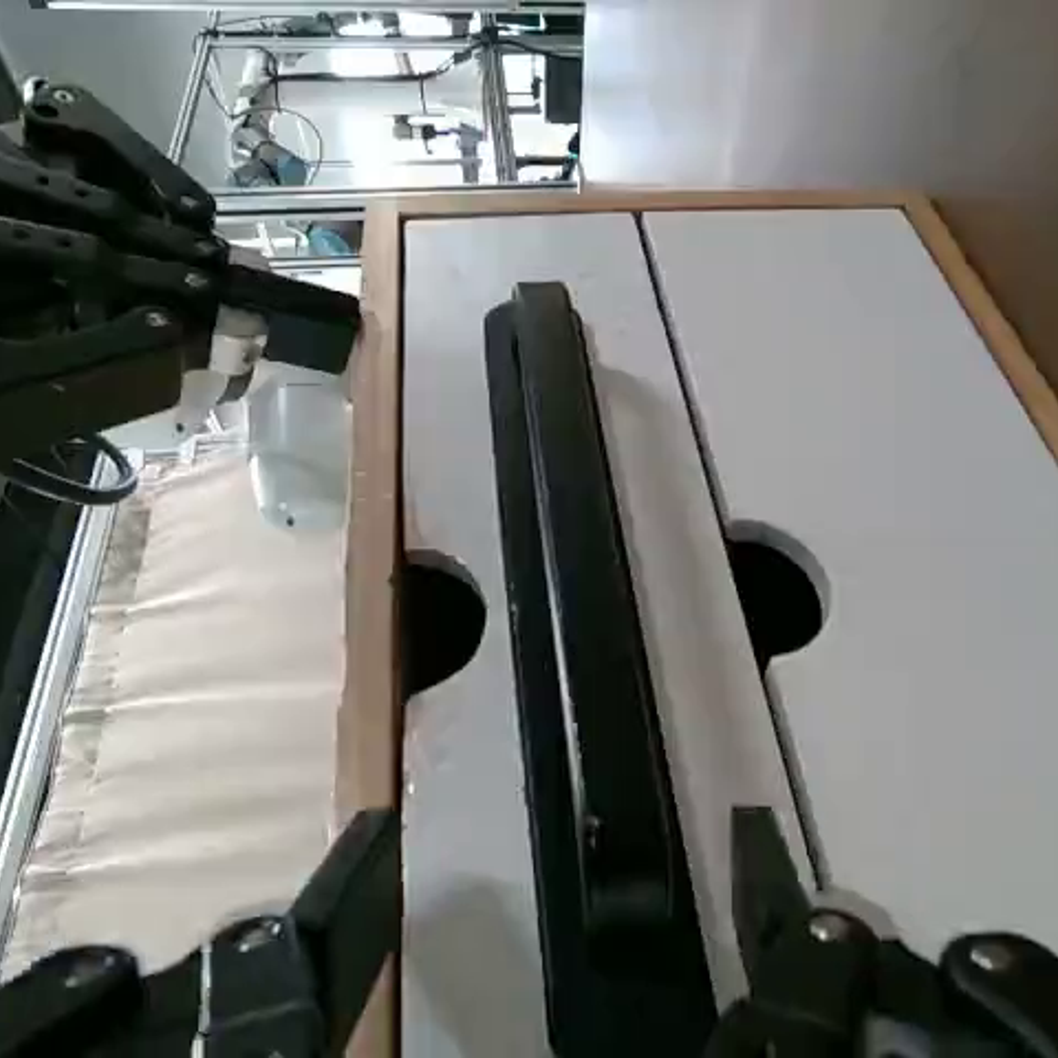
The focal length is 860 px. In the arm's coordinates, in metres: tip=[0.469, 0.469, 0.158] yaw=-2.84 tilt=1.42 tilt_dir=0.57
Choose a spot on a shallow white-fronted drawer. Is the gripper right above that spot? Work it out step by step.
Shallow white-fronted drawer: at (880, 574)
Spot straight below the gripper: (673, 819)
Gap right in the picture ≈ -0.057 m (measured parallel to the ground, though from here the point appears right of the landing spot)
Gap up in the picture ≈ 0.020 m
Picture right, in the arm's axes = (cos(yaw), sin(yaw)) = (cos(-2.84), sin(-2.84)) = (-0.955, -0.297)
Picture up, in the arm's axes = (-sin(yaw), cos(yaw)) = (0.297, -0.955)
Move = gap right × picture right + gap up × picture up = -0.057 × (-0.955, -0.297) + 0.020 × (0.297, -0.955) = (0.060, -0.002) m
New position = tip + move = (0.469, 0.469) + (0.060, -0.002) = (0.529, 0.467) m
Distance to move = √(0.060² + (-0.002)²) = 0.060 m
Lined up (within 0.02 m)? 0.060 ≥ 0.02, so no
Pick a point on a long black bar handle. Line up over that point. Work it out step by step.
Long black bar handle: at (569, 664)
Spot straight below the gripper: (673, 819)
Gap right in the picture ≈ -0.011 m
Gap up in the picture ≈ 0.030 m
Picture right, in the arm's axes = (cos(yaw), sin(yaw)) = (cos(-2.84), sin(-2.84)) = (-0.955, -0.297)
Picture up, in the arm's axes = (-sin(yaw), cos(yaw)) = (0.297, -0.955)
Move = gap right × picture right + gap up × picture up = -0.011 × (-0.955, -0.297) + 0.030 × (0.297, -0.955) = (0.019, -0.025) m
New position = tip + move = (0.469, 0.469) + (0.019, -0.025) = (0.488, 0.444) m
Distance to move = √(0.019² + (-0.025)²) = 0.031 m
Lined up already (within 0.02 m)? 0.031 ≥ 0.02, so no
